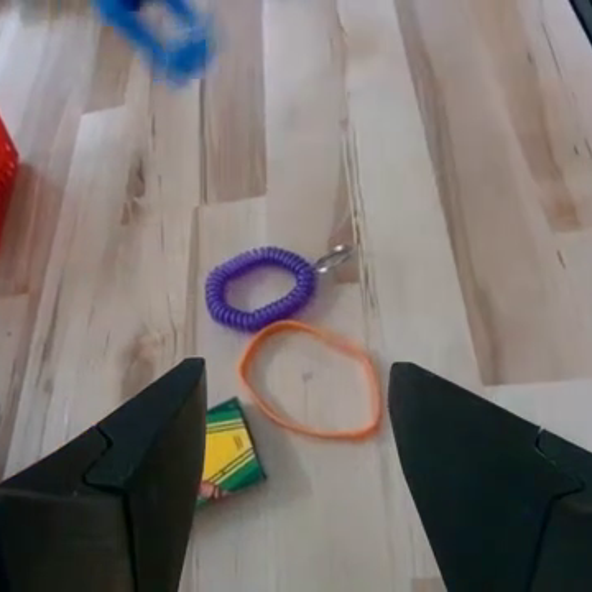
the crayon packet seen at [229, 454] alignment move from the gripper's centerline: Left 1.8 cm, down 7.9 cm.
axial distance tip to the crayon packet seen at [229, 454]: 8.7 cm.
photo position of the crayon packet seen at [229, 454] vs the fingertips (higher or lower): Lower.
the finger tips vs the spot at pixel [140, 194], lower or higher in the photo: Lower.
